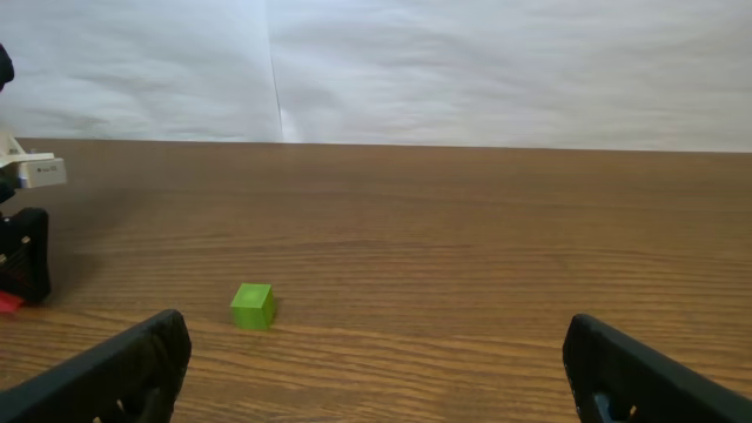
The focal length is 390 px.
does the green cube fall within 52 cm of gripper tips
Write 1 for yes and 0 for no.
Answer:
1
